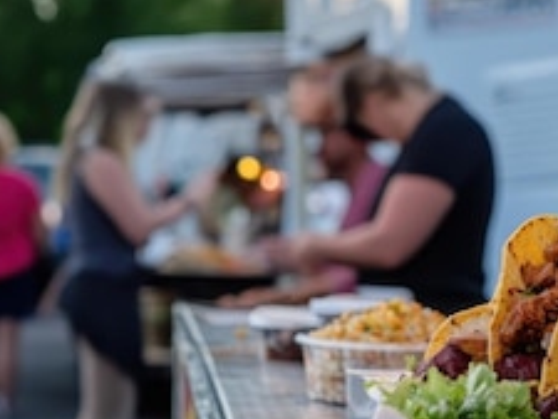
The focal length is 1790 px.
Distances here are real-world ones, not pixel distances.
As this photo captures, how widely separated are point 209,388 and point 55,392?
437 inches

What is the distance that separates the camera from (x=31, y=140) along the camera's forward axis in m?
39.0

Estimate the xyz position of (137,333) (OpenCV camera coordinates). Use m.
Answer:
(-0.55, 0.49, 6.99)

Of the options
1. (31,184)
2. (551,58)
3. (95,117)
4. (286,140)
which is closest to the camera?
(95,117)

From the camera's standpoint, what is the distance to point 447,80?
9.71m

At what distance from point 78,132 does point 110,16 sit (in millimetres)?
29439

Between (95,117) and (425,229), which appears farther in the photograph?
(95,117)

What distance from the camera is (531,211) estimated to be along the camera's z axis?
9117 millimetres

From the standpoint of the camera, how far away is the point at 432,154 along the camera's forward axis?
5.62m

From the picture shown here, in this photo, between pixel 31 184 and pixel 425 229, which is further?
pixel 31 184

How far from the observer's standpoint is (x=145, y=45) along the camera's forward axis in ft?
47.2

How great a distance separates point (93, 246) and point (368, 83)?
174cm

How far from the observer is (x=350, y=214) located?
25.1 ft

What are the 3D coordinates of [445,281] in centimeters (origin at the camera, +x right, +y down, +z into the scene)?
(53, 23, 574)

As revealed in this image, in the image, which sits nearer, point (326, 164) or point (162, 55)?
point (326, 164)

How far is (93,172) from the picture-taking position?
7.35 metres

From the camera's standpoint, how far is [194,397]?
370cm

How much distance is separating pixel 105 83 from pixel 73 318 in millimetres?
1025

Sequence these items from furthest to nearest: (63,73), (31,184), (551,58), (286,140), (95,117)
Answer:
(63,73) → (286,140) → (31,184) → (551,58) → (95,117)

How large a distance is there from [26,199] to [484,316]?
386 inches

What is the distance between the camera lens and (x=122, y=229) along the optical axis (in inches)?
288

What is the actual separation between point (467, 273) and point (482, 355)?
3333mm

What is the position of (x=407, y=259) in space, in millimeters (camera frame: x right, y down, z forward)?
(405, 157, 5676)
